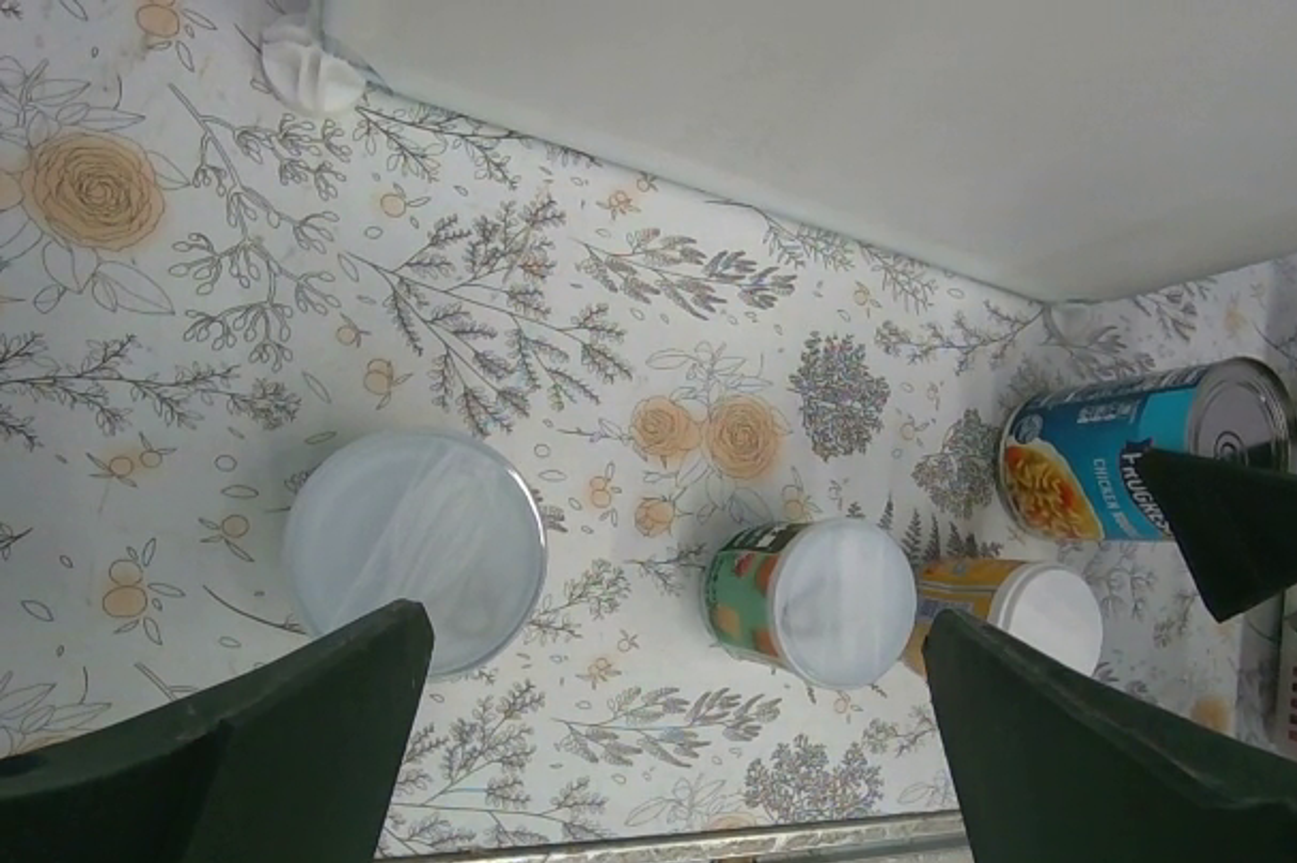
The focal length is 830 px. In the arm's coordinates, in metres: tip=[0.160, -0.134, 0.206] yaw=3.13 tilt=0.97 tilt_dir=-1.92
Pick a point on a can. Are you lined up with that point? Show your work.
Can: pixel (1071, 485)
Where the gripper would land if it went straight down: (506, 591)
Offset right in the image ≈ 0.287 m
Offset up in the image ≈ 0.043 m
Image right, in the arm's axes = (cos(yaw), sin(yaw)) = (cos(3.13), sin(3.13)) = (-1.000, 0.012)
Image up, in the arm's axes = (-sin(yaw), cos(yaw)) = (-0.012, -1.000)
Move = offset right * image right + offset up * image up = 0.287 * (-1.000, 0.012) + 0.043 * (-0.012, -1.000) = (-0.288, -0.040) m
New position = tip + move = (0.160, -0.134) + (-0.288, -0.040) = (-0.128, -0.174) m
Length of the move = sqrt((-0.288)^2 + (-0.040)^2) = 0.291 m
Lined up (within 0.02 m)? 0.291 >= 0.02, so no
